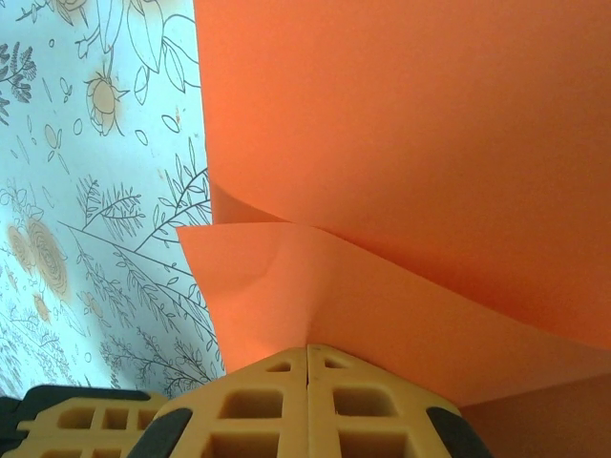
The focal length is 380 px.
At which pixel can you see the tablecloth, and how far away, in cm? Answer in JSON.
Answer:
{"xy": [96, 190], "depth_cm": 13.7}

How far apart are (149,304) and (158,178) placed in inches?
2.10

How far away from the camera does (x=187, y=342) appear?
5.12 inches

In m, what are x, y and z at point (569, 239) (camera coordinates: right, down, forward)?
(0.036, 0.001, 0.051)

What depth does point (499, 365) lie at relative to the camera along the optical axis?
6.0 centimetres

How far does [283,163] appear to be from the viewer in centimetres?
7.8

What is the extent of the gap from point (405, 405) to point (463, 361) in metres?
0.013

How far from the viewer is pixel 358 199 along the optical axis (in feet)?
0.227

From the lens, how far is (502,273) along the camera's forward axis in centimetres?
5.8

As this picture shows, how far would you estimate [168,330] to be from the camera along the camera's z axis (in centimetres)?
13.7

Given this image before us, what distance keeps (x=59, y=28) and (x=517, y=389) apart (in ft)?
0.512

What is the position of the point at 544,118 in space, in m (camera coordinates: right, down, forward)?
(0.031, -0.014, 0.049)

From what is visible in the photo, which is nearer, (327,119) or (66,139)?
(327,119)

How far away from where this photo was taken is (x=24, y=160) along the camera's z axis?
0.172 metres

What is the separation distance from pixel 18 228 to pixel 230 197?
0.186 metres

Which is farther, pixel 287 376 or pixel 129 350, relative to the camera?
pixel 129 350

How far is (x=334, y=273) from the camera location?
0.076m

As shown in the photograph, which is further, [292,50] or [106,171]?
[106,171]
